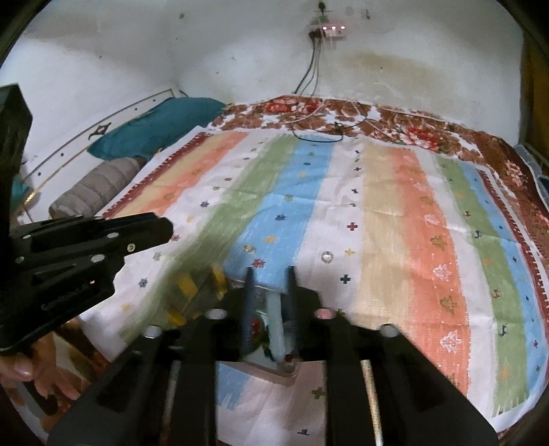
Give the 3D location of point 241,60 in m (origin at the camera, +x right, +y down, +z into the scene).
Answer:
(-0.175, -0.869, 0.862)

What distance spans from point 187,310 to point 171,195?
355 millimetres

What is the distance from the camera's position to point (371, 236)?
13.99 inches

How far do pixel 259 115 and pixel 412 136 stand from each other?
0.688 meters

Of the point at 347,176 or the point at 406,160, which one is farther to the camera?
the point at 406,160

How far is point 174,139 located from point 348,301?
882 millimetres

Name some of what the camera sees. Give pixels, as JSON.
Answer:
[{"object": "pale blue bracelet", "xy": [276, 326]}]

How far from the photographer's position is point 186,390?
4.2cm

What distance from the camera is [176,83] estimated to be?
1037 millimetres

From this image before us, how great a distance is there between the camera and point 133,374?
4.3 cm

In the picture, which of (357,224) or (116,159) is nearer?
(357,224)

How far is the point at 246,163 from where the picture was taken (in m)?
0.603

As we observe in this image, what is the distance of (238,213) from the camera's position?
44.0 centimetres

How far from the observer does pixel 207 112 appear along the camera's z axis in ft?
3.029

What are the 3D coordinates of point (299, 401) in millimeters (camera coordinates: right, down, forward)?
(28, 198, 173)

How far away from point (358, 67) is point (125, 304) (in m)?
1.160

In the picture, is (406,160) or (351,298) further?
(406,160)

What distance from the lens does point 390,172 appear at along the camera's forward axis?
0.514 meters
